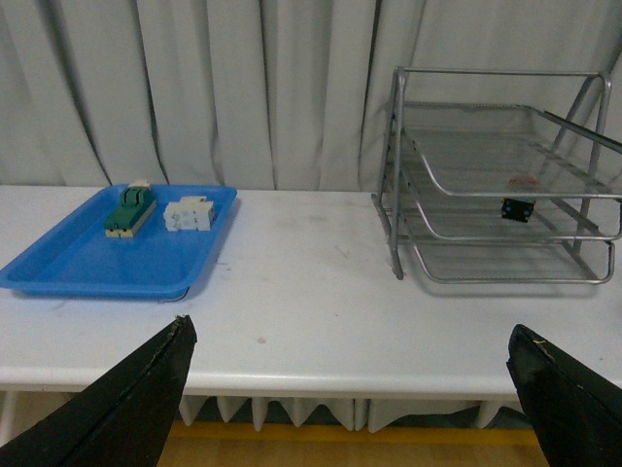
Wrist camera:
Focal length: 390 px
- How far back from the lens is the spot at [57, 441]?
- 61 mm
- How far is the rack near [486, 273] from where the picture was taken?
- 555 mm
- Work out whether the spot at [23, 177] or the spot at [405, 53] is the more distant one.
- The spot at [23, 177]
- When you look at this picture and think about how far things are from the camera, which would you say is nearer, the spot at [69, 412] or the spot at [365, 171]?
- The spot at [69, 412]
